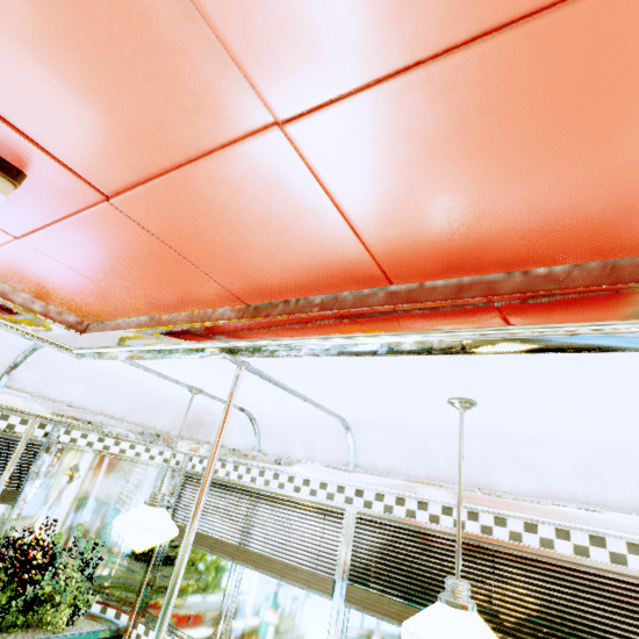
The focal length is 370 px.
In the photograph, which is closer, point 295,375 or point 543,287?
point 543,287

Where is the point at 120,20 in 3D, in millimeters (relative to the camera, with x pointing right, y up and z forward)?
(-354, 533, 645)

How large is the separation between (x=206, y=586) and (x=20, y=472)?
2046 mm

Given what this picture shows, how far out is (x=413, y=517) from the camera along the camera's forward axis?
2675 millimetres

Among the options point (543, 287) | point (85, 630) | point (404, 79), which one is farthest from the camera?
point (85, 630)

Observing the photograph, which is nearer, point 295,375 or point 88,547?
point 295,375

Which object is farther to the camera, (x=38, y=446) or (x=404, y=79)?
(x=38, y=446)

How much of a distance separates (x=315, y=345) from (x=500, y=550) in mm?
2070

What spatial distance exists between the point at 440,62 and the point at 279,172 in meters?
0.43

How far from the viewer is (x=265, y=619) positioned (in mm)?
2928

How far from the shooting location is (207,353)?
1.67m

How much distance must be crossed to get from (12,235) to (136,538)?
1955 millimetres

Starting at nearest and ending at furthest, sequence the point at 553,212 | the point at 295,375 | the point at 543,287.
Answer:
the point at 553,212 < the point at 543,287 < the point at 295,375

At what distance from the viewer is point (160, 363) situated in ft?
7.96

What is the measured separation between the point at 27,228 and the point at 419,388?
178 centimetres

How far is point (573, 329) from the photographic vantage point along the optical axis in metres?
0.89

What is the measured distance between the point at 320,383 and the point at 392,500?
130cm

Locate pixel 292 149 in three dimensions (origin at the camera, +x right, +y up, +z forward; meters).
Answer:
(-0.06, 0.38, 0.82)

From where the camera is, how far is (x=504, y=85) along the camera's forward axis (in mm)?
605

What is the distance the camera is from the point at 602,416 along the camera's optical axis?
5.49 ft

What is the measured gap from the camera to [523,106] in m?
0.63

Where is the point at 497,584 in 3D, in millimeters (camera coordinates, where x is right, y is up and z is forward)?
(1066, -1581, 2274)

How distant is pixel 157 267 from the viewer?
1461 millimetres
